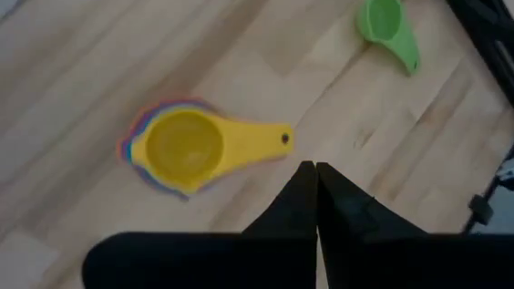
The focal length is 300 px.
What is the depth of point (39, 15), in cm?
25.3
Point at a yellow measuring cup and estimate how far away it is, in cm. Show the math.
Location: (194, 144)
Edge pixels: (197, 108), (223, 173)
Span in the image = √((223 − 197)² + (173 − 108)²) = 70 px
Actual span ≈ 5.9 cm
Distance = focal length × actual span / span in the image = 300 × 5.9 / 70 = 25.3 cm
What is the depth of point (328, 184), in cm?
8.5
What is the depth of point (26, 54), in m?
0.251
